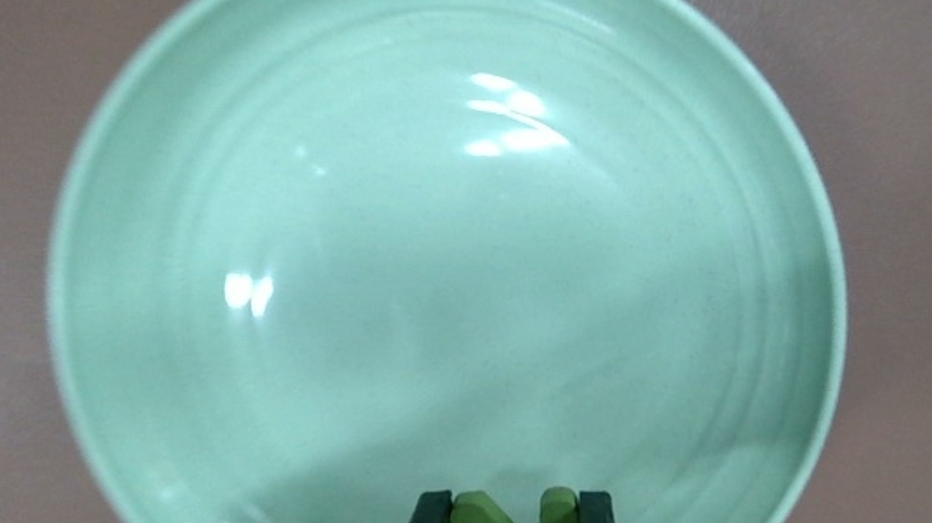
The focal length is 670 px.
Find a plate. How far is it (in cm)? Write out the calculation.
Position in the image: (433, 213)
Edge pixels: (50, 270), (841, 253)
Apparent span = √((841 - 50)² + (270 - 253)²) = 791 px
Actual span ≈ 19.5 cm
Depth = focal length × actual span / apparent span = 670 × 19.5 / 791 = 16.5 cm
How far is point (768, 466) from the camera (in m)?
0.18
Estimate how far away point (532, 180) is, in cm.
18.1
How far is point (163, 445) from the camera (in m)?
0.19
